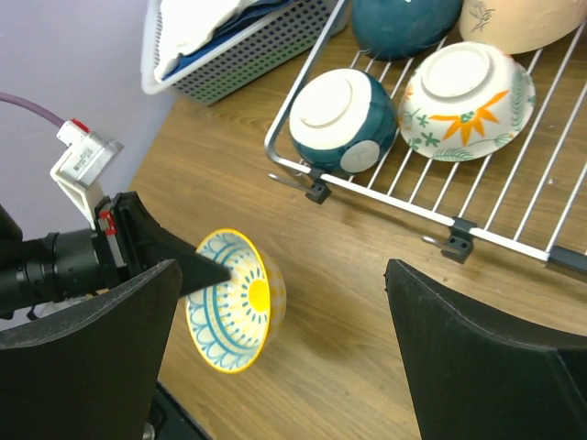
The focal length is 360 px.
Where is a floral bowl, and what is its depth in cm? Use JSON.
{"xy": [235, 316], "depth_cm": 35.6}
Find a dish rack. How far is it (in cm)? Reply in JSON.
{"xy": [518, 202], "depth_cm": 33.8}
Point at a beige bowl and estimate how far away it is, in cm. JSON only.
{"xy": [518, 27], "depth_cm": 31.8}
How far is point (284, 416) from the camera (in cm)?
38.6
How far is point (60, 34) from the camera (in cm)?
56.3
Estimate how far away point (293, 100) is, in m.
0.399
